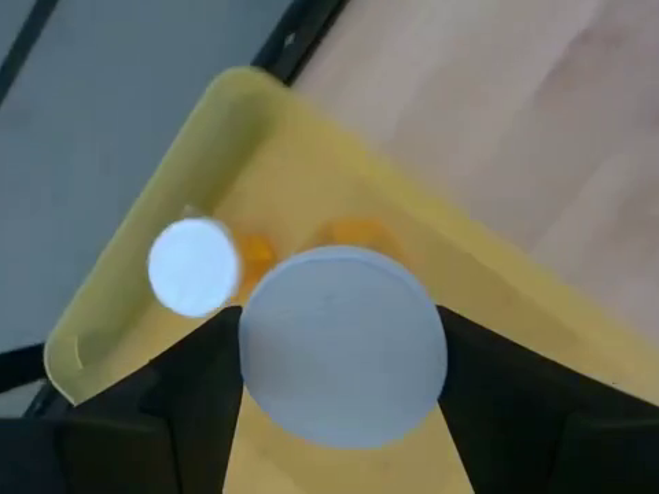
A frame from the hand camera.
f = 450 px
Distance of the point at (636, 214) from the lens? 228 millimeters
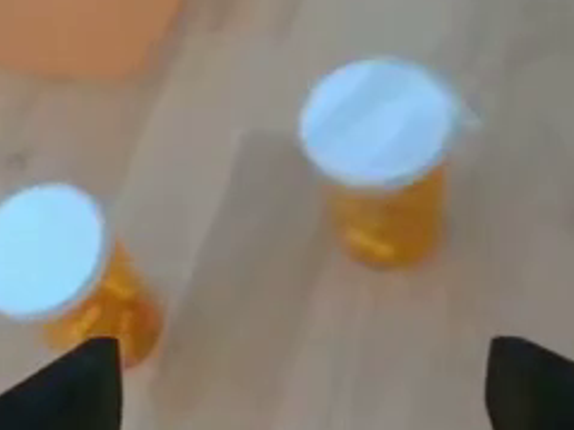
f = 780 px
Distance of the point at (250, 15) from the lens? 355 millimeters
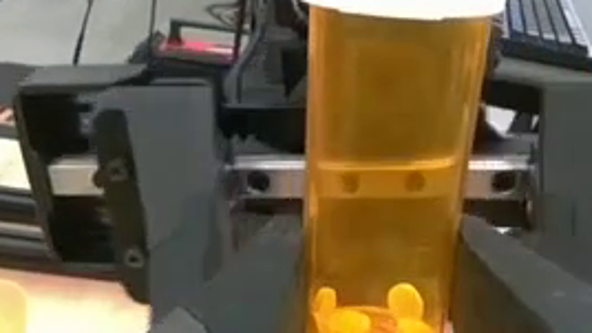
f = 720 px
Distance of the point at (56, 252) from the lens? 194 millimeters
